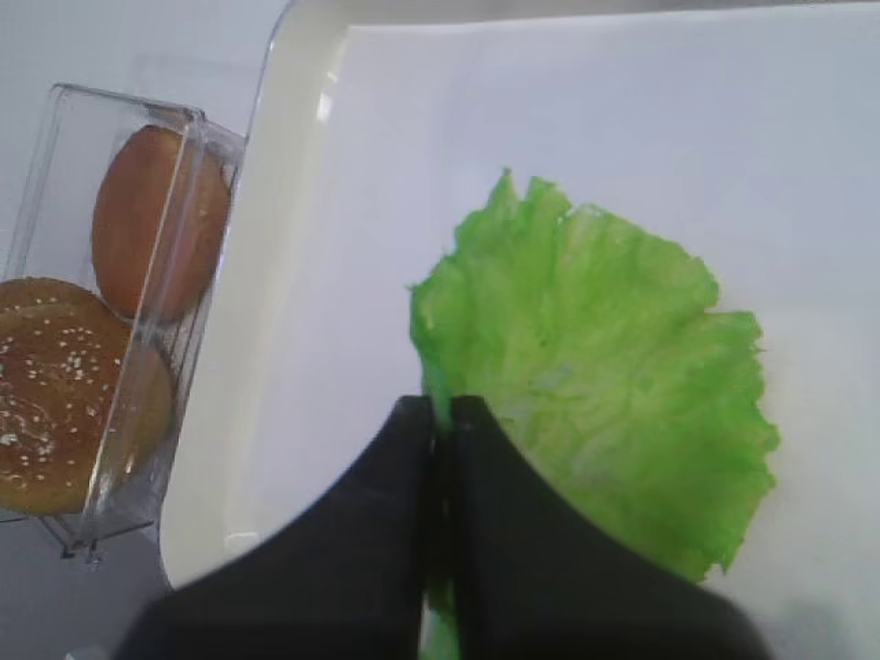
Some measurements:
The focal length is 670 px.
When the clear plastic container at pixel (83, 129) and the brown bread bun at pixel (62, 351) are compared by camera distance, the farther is the clear plastic container.
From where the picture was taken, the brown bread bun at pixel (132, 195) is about 0.334 meters away.
